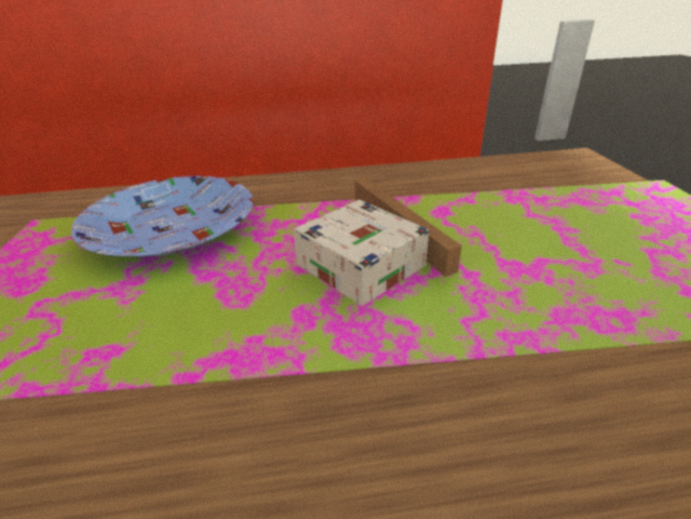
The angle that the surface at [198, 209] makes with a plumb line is 90°.
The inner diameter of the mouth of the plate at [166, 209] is 140 mm.
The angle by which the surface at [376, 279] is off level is 90°.
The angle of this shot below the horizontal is 33°.
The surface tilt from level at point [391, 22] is 90°.
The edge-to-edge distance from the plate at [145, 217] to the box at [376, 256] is 61 mm.
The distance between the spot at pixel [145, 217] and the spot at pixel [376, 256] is 239 mm.
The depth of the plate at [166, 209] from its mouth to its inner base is 14 mm.
